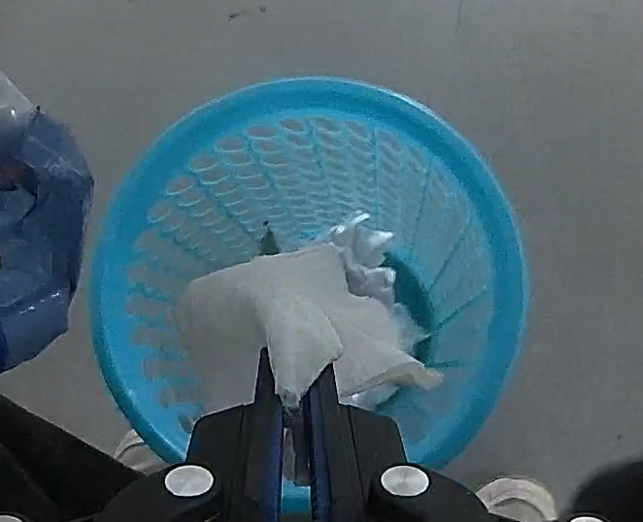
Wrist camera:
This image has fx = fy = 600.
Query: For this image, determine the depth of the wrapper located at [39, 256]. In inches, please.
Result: 5.9
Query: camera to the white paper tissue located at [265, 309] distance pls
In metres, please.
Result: 0.127
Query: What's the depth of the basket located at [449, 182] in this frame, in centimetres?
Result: 36.0
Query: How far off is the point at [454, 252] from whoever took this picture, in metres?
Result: 0.421
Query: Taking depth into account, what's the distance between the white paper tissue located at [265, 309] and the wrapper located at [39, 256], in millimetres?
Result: 69
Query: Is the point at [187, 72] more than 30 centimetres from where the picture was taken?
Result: Yes.
